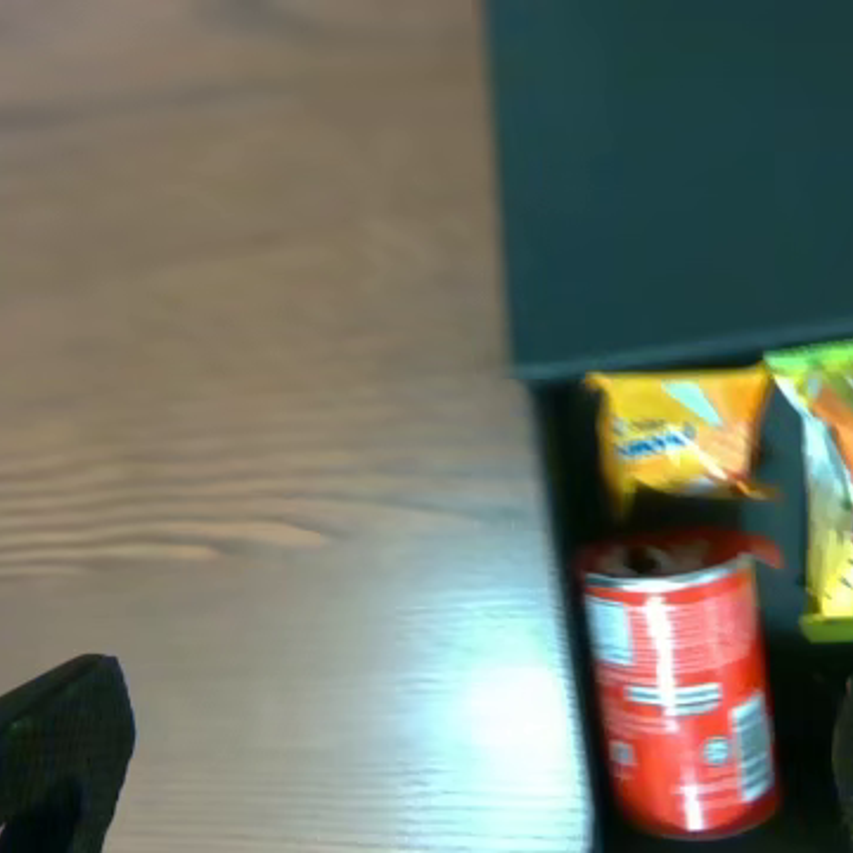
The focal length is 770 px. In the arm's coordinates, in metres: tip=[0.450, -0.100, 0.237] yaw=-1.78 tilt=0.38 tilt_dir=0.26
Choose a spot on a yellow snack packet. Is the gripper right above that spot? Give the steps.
Yellow snack packet: pixel (678, 418)
Where the gripper would land: (576, 441)
Offset right in the picture ≈ 0.040 m
Offset up in the picture ≈ 0.014 m
Picture right, in the arm's axes = (cos(yaw), sin(yaw)) = (cos(-1.78), sin(-1.78)) = (-0.208, -0.978)
Picture up, in the arm's axes = (-sin(yaw), cos(yaw)) = (0.978, -0.208)
Move = offset right * picture right + offset up * picture up = 0.040 * (-0.208, -0.978) + 0.014 * (0.978, -0.208) = (0.005, -0.042) m
Goal = tip + move = (0.450, -0.100) + (0.005, -0.042) = (0.455, -0.142) m
Distance to move = sqrt(0.005^2 + (-0.042)^2) = 0.042 m
Lined up (within 0.02 m)? 0.042 >= 0.02, so no
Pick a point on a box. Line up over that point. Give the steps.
Box: pixel (811, 169)
Where the gripper would land: (576, 441)
Offset right in the picture ≈ 0.078 m
Offset up in the picture ≈ 0.099 m
Picture right, in the arm's axes = (cos(yaw), sin(yaw)) = (cos(-1.78), sin(-1.78)) = (-0.208, -0.978)
Picture up, in the arm's axes = (-sin(yaw), cos(yaw)) = (0.978, -0.208)
Move = offset right * picture right + offset up * picture up = 0.078 * (-0.208, -0.978) + 0.099 * (0.978, -0.208) = (0.081, -0.097) m
Goal = tip + move = (0.450, -0.100) + (0.081, -0.097) = (0.531, -0.197) m
Distance to move = sqrt(0.081^2 + (-0.097)^2) = 0.126 m
Lined up before moving (within 0.02 m)? 0.126 >= 0.02, so no
